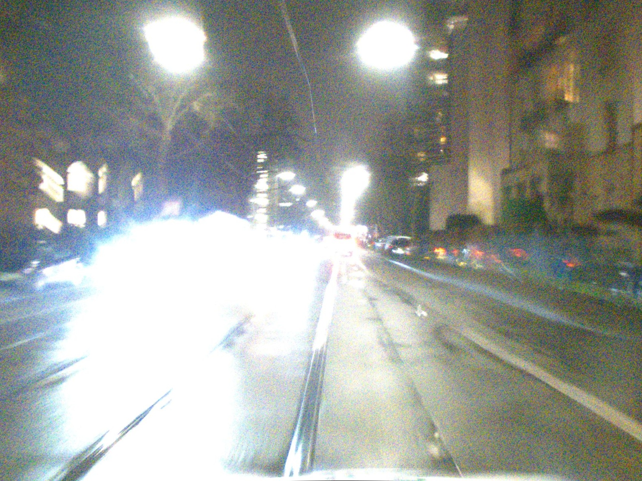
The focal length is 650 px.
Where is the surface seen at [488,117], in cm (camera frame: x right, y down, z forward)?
(1575, -1106, 6055)

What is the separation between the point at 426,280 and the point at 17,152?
28658 mm

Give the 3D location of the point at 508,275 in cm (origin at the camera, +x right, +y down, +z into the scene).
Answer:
(676, 119, 2313)

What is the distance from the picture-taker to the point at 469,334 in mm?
10106

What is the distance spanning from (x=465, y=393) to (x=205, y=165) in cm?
4639

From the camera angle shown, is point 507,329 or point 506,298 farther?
point 506,298

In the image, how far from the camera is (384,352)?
8.45 meters

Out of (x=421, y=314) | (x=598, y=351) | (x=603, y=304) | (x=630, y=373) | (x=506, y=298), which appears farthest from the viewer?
(x=506, y=298)

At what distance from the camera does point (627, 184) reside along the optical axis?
27.5 m

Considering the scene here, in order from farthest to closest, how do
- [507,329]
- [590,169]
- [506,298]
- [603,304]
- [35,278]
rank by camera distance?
[590,169], [35,278], [506,298], [603,304], [507,329]

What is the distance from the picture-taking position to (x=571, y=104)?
32.9 meters

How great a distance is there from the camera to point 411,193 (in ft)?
210

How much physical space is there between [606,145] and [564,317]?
20087mm

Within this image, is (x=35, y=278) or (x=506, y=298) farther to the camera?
(x=35, y=278)

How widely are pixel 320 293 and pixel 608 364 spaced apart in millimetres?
9976

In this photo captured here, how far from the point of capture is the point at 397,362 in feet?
25.6

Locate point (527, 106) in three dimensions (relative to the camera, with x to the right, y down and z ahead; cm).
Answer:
(1319, -814, 4088)

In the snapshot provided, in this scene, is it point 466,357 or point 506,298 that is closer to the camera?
point 466,357

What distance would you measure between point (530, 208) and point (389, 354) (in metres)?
21.4

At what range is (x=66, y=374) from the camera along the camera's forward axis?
734 cm

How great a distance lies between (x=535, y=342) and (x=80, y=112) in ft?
73.0

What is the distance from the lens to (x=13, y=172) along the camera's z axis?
129 feet

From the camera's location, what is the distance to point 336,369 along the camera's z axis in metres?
7.44
